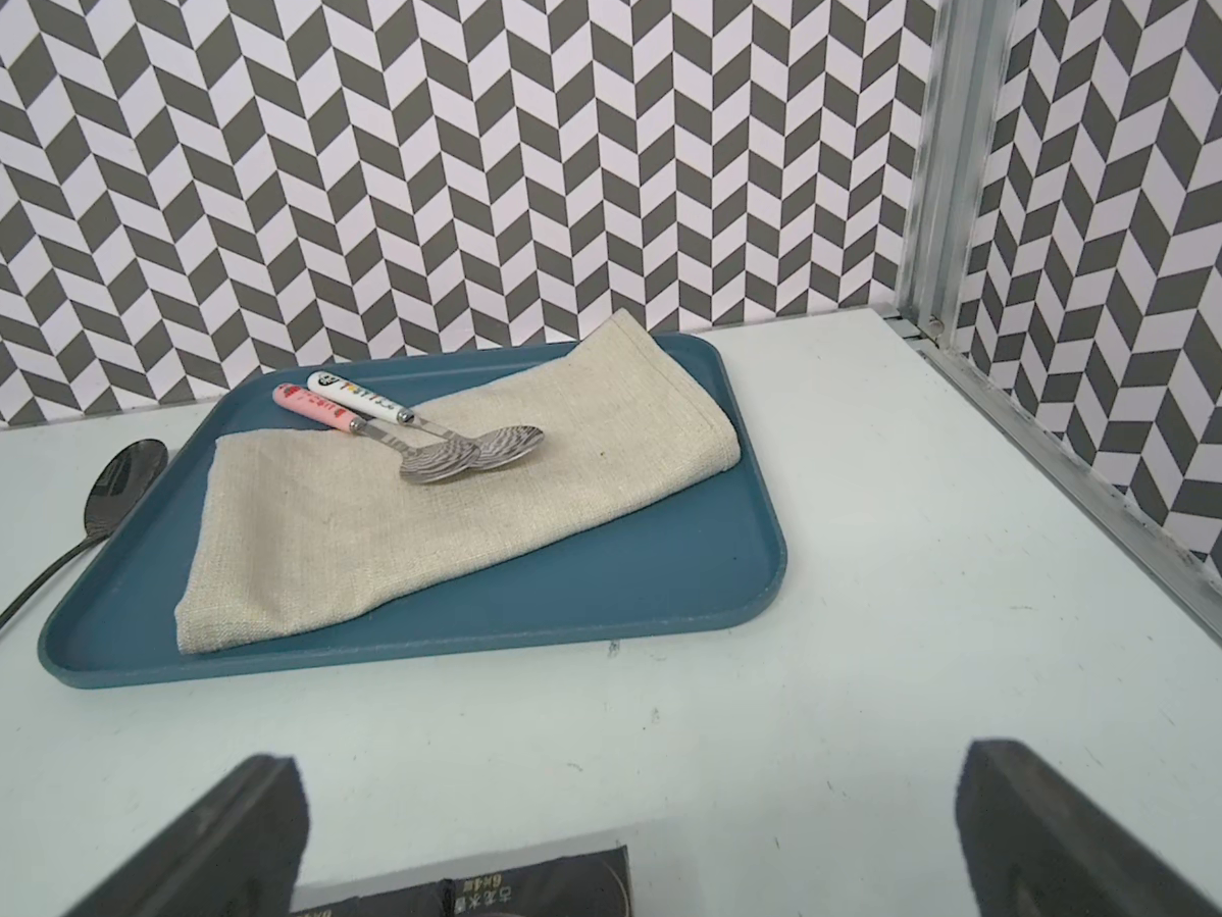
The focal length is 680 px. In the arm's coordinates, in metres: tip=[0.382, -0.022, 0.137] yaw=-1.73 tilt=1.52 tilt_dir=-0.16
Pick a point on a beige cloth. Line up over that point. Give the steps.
Beige cloth: pixel (322, 537)
Where the gripper would land: below the picture
Gap right in the picture ≈ -0.122 m
Gap up in the picture ≈ 0.172 m
Picture right, in the arm's axes = (cos(yaw), sin(yaw)) = (cos(-1.73), sin(-1.73)) = (-0.159, -0.987)
Picture up, in the arm's axes = (-sin(yaw), cos(yaw)) = (0.987, -0.159)
Move = gap right × picture right + gap up × picture up = -0.122 × (-0.159, -0.987) + 0.172 × (0.987, -0.159) = (0.189, 0.093) m
Target = tip + move = (0.382, -0.022) + (0.189, 0.093) = (0.571, 0.071) m
Length of the move = √(0.189² + 0.093²) = 0.211 m
Lined up to begin with (within 0.02 m)? 0.211 ≥ 0.02, so no
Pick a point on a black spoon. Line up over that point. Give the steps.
Black spoon: pixel (139, 464)
Where the gripper would land: below the picture
Gap right in the picture ≈ -0.241 m
Gap up in the picture ≈ 0.233 m
Picture right, in the arm's axes = (cos(yaw), sin(yaw)) = (cos(-1.73), sin(-1.73)) = (-0.159, -0.987)
Picture up, in the arm's axes = (-sin(yaw), cos(yaw)) = (0.987, -0.159)
Move = gap right × picture right + gap up × picture up = -0.241 × (-0.159, -0.987) + 0.233 × (0.987, -0.159) = (0.268, 0.201) m
Target = tip + move = (0.382, -0.022) + (0.268, 0.201) = (0.650, 0.179) m
Length of the move = √(0.268² + 0.201²) = 0.335 m
Lined up to begin with (within 0.02 m)? 0.335 ≥ 0.02, so no
